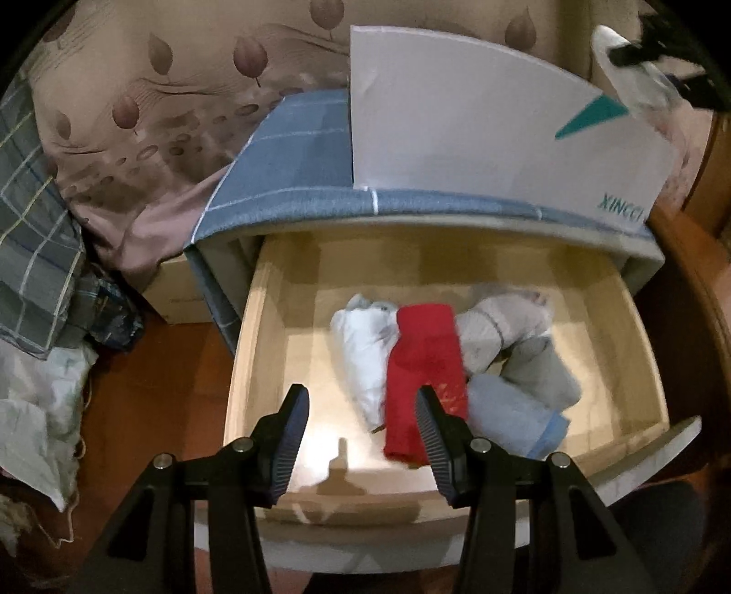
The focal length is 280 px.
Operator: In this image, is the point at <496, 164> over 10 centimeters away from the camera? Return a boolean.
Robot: True
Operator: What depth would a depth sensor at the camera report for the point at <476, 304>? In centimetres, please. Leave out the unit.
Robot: 26.3
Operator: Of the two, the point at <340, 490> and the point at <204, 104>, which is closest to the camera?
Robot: point at <340, 490>
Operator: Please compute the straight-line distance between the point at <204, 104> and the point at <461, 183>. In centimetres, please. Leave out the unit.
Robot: 47.8
